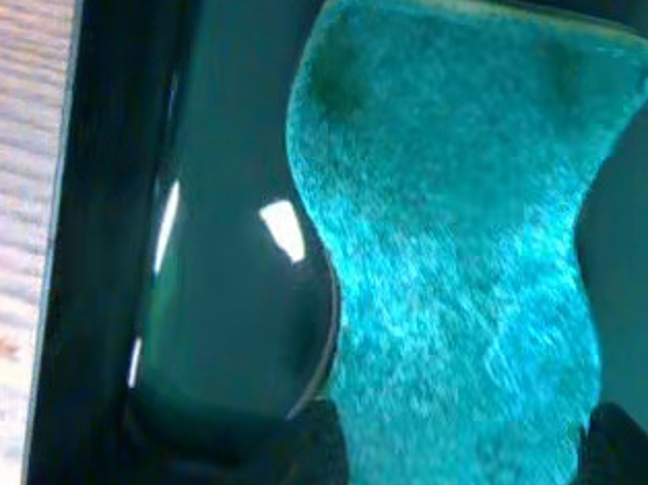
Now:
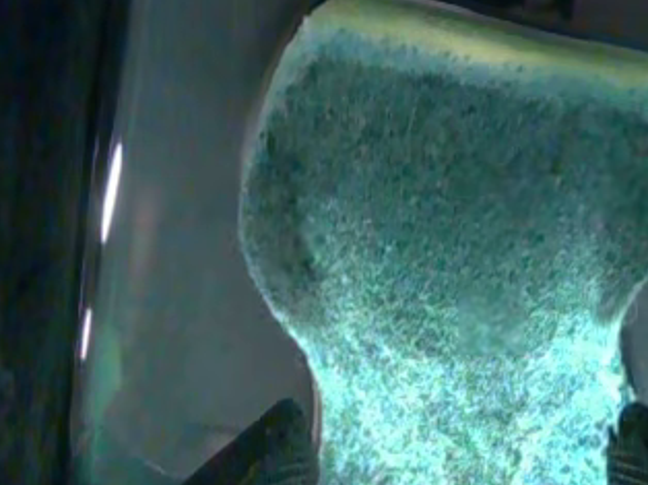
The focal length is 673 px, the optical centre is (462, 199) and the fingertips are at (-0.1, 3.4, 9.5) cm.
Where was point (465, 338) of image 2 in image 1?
[454, 218]
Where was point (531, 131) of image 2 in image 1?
[500, 57]
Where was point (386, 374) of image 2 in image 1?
[394, 257]
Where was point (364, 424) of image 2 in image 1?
[376, 305]
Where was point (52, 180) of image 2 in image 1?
[143, 109]
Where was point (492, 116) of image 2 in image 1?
[472, 46]
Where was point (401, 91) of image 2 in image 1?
[408, 28]
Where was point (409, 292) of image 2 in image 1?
[413, 182]
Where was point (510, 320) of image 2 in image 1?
[488, 205]
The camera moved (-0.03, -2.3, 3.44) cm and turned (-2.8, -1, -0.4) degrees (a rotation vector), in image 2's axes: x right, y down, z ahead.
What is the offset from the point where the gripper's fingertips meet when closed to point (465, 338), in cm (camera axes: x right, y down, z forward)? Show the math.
Same point in image 1: (454, 218)
Lens distortion: small
Corrected for the turn = (454, 218) rotated by (2.8, 1, 0.4) degrees = (466, 185)
Disparity in y = 185 - 338 = -153 px
Pixels from centre = 185 - 199 = -14 px
Depth = (focal length · move down - pixels from centre · move ahead) / disparity = (673 · (-2.3) - (-14) · 3.44) / (-153) = (-1547.9 - (-48.16)) / (-153) = -1499.74 / (-153) = 9.8 cm
Right of the camera = (x - centre x) · depth / focal length = (465 - 462) · 9.8 / 673 = 0.0 cm
Down from the camera = (y - centre y) · depth / focal length = (338 - 199) · 9.8 / 673 = 2.0 cm
From the fingertips = (right, down, depth) - fingertips = (0.0, 2.0, 9.8) - (-0.1, 3.4, 9.5) = (0.1, -1.4, 0.3) cm
Between the fingers? maybe
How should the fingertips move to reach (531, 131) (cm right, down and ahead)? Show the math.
Same point in image 1: (500, 57)
Lens distortion: small
Corrected for the turn = (500, 57) rotated by (2.8, 1, 0.4) degrees = (513, 22)
Disparity in y = 22 - 131 = -109 px
Pixels from centre = 22 - 199 = -177 px
Depth = (focal length · move down - pixels from centre · move ahead) / disparity = (673 · (-2.3) - (-177) · 3.44) / (-109) = (-1547.9 - (-608.88)) / (-109) = -939.02 / (-109) = 8.6 cm
Right of the camera = (x - centre x) · depth / focal length = (531 - 462) · 8.6 / 673 = 0.9 cm
Down from the camera = (y - centre y) · depth / focal length = (131 - 199) · 8.6 / 673 = -0.9 cm
From the fingertips = (right, down, depth) - fingertips = (0.9, -0.9, 8.6) - (-0.1, 3.4, 9.5) = (1.0, -4.3, -0.9) cm
Between the fingers? no
